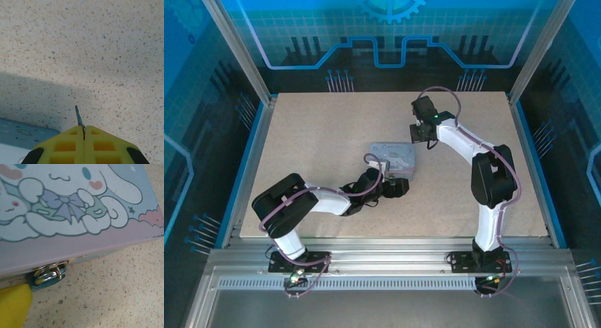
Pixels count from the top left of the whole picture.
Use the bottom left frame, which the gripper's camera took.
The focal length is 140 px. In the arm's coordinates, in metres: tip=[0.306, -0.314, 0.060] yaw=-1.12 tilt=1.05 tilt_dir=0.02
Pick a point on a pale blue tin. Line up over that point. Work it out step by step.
Pale blue tin: at (73, 199)
Where the gripper would land: (70, 296)
Offset right in the image: about -0.037 m, after correcting for the viewing angle (in raw pixels, the point is right of the landing spot)
Offset up in the image: about 0.039 m
Image right, in the arm's axes = (cos(yaw), sin(yaw)) = (cos(-1.12), sin(-1.12)) = (0.436, -0.900)
Image up, in the arm's axes = (-sin(yaw), cos(yaw)) = (0.900, 0.436)
Move = offset right * image right + offset up * image up = -0.037 * (0.436, -0.900) + 0.039 * (0.900, 0.436) = (0.019, 0.050) m
New position = tip + move = (0.306, -0.314) + (0.019, 0.050) = (0.325, -0.264) m
Distance to move = sqrt(0.019^2 + 0.050^2) = 0.053 m
Lined up to begin with (within 0.02 m)? 0.053 >= 0.02, so no
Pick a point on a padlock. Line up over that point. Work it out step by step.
Padlock: at (47, 276)
Where the gripper would land: (70, 296)
Offset right in the image: about -0.029 m
Offset up in the image: about 0.011 m
Image right, in the arm's axes = (cos(yaw), sin(yaw)) = (cos(-1.12), sin(-1.12)) = (0.436, -0.900)
Image up, in the arm's axes = (-sin(yaw), cos(yaw)) = (0.900, 0.436)
Move = offset right * image right + offset up * image up = -0.029 * (0.436, -0.900) + 0.011 * (0.900, 0.436) = (-0.003, 0.031) m
New position = tip + move = (0.306, -0.314) + (-0.003, 0.031) = (0.303, -0.283) m
Distance to move = sqrt((-0.003)^2 + 0.031^2) = 0.031 m
Lined up to begin with (within 0.02 m)? 0.031 >= 0.02, so no
